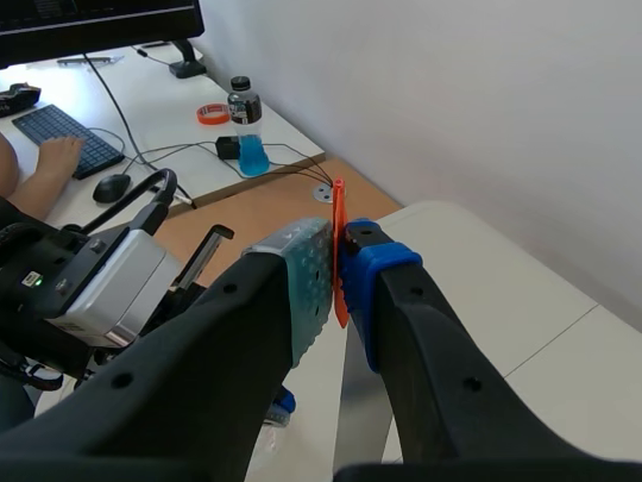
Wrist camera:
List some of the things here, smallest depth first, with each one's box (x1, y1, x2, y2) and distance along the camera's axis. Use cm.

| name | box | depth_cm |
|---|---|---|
| bottle with blue liquid | [228, 76, 270, 176] | 98.0 |
| black computer mouse | [93, 174, 131, 204] | 100.4 |
| black power adapter | [215, 136, 239, 161] | 112.1 |
| black keyboard | [13, 105, 125, 180] | 123.6 |

